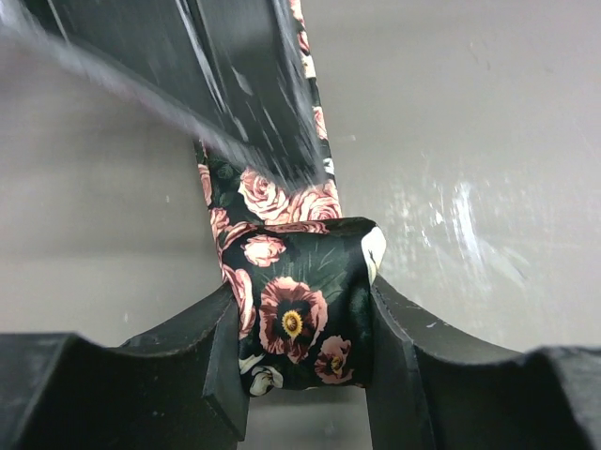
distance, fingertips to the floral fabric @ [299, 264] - 3.7 centimeters
